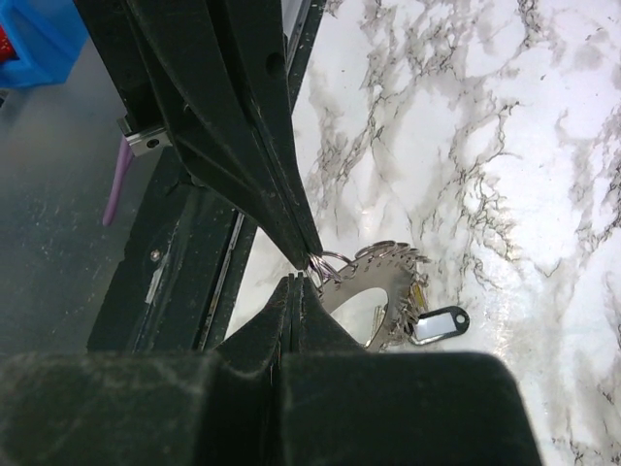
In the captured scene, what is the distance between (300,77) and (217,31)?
332mm

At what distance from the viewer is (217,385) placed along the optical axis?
0.040m

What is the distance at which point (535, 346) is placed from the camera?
0.865ft

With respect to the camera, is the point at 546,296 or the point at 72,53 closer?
the point at 546,296

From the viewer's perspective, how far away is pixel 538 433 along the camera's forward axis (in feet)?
0.805

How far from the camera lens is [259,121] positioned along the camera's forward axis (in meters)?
0.139

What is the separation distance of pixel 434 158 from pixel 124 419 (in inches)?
13.58

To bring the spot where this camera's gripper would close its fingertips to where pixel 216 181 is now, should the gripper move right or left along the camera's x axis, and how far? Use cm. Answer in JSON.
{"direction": "left", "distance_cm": 4.0}

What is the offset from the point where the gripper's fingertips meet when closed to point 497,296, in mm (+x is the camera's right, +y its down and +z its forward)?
(144, 26, 134)

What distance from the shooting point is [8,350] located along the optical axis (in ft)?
1.374

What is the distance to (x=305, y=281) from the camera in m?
0.142

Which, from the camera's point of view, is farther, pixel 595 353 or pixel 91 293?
pixel 91 293

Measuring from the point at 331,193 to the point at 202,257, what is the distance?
144 mm

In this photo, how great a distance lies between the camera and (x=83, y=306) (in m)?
0.407

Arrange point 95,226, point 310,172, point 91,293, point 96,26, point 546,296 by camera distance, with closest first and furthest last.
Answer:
point 96,26
point 546,296
point 310,172
point 91,293
point 95,226

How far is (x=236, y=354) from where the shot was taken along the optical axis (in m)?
0.078

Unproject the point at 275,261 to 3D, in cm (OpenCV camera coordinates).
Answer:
(-3.5, 2.5, 35.5)

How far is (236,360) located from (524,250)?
0.911ft

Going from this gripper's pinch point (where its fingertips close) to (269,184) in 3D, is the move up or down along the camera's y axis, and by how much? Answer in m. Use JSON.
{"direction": "up", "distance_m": 0.039}

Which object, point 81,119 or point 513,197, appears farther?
point 81,119

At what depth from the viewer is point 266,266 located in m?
0.356

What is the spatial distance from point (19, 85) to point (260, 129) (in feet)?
2.154

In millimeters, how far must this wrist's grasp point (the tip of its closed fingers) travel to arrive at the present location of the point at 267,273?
208

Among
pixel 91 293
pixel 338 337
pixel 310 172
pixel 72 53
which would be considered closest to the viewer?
pixel 338 337

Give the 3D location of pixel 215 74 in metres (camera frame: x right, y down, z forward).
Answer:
(-0.032, -0.053, 0.124)

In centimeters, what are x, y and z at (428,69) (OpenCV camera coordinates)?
(11.6, -16.6, 38.0)

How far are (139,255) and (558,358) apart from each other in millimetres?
389
